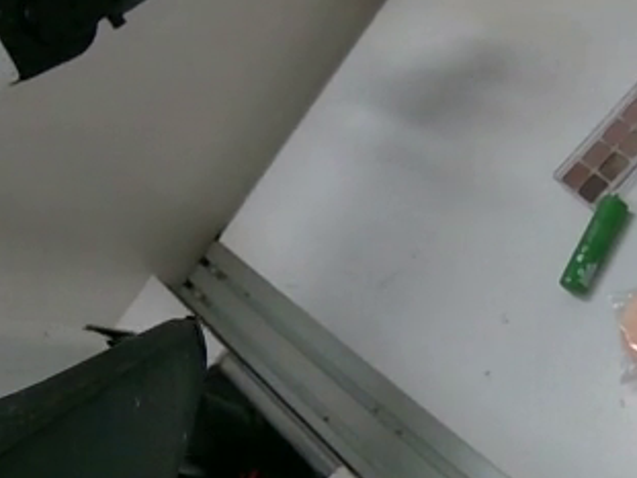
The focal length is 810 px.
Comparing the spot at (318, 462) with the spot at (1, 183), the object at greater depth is the spot at (1, 183).
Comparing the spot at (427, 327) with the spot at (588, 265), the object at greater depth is the spot at (427, 327).
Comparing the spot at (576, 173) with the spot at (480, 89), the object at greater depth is the spot at (480, 89).
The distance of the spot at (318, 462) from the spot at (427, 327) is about 0.128 meters.
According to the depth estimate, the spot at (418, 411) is 0.566 meters from the camera.
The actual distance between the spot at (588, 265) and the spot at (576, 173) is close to 0.083 meters.
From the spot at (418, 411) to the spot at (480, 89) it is 0.286 meters.
